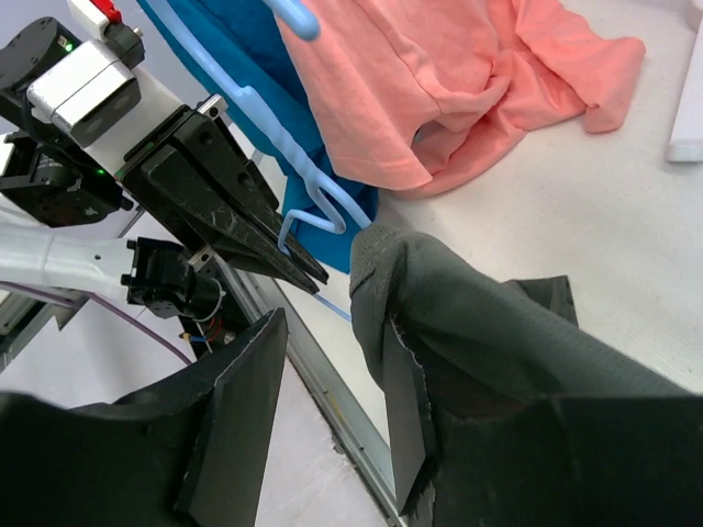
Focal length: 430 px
the blue garment at pixel (237, 30) horizontal side vs hand - Left.
measured fingertip distance to the cloth at pixel (425, 88) - 30.9 centimetres.
axial distance tip to the blue garment at pixel (237, 30) - 28.4 centimetres.
